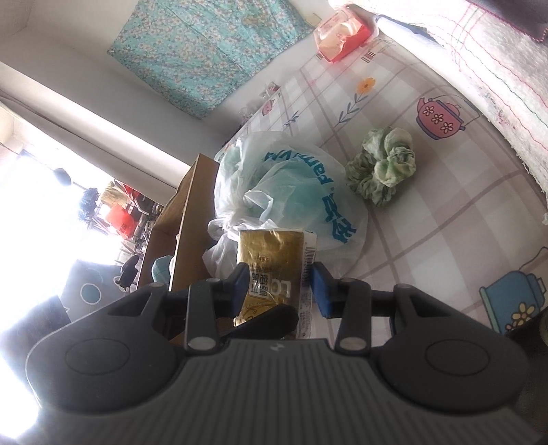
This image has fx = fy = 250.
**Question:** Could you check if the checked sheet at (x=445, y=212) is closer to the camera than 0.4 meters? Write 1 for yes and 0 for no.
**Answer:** 1

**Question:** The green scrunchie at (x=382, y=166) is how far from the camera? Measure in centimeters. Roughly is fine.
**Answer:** The green scrunchie at (x=382, y=166) sits about 22 centimeters away.

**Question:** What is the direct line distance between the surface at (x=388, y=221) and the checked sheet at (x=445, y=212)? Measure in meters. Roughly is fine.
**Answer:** Around 0.06 meters.

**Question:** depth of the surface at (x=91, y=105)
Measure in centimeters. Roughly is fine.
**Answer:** 152 centimeters.

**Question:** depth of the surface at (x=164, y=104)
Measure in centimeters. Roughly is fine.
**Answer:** About 209 centimeters from the camera.

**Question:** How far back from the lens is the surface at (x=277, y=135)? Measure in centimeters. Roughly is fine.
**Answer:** Somewhere near 38 centimeters.

